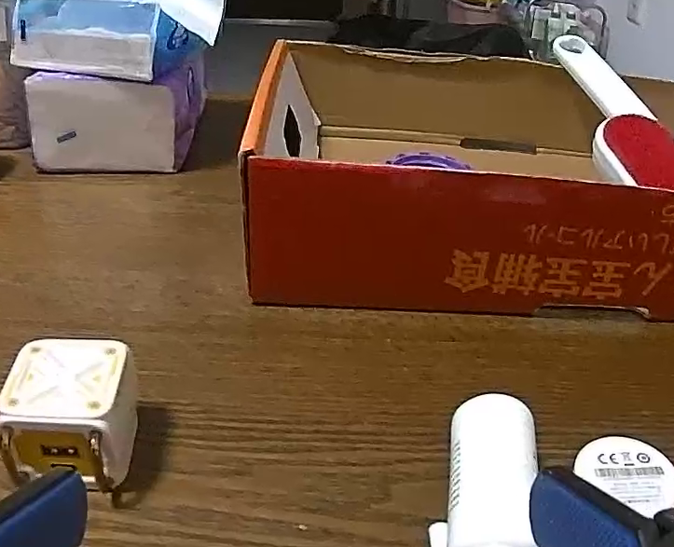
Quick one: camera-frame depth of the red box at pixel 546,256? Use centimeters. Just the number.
29.6
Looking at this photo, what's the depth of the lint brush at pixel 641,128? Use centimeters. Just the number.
39.3
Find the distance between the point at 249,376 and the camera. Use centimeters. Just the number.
26.9
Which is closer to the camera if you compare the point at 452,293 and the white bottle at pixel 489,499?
white bottle at pixel 489,499
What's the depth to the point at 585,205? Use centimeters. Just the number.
28.1
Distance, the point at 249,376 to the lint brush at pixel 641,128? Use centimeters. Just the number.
28.5
